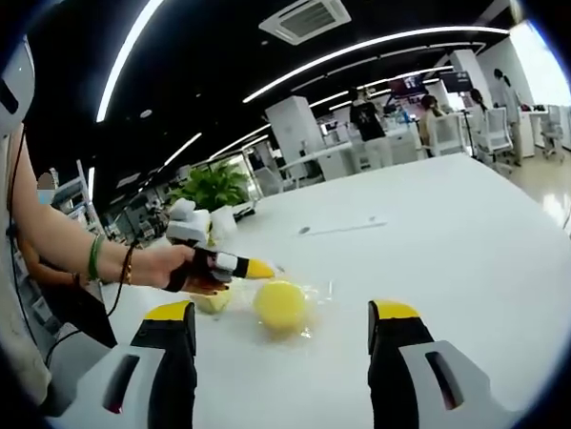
**Question:** which is deeper the point at (x=179, y=215) or the point at (x=171, y=177)
**Answer:** The point at (x=171, y=177).

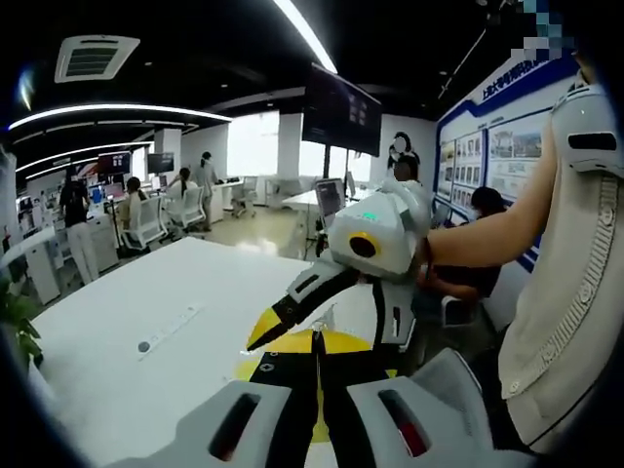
**Question:** which is deeper the point at (x=162, y=243) or the point at (x=256, y=94)
**Answer:** The point at (x=256, y=94).

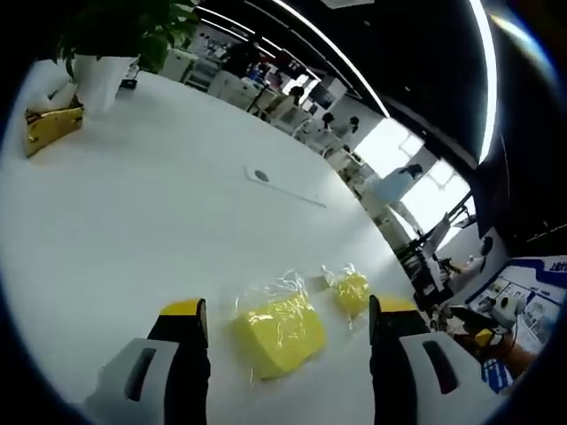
**Question:** which is deeper the point at (x=243, y=247) or the point at (x=407, y=138)
**Answer:** The point at (x=407, y=138).

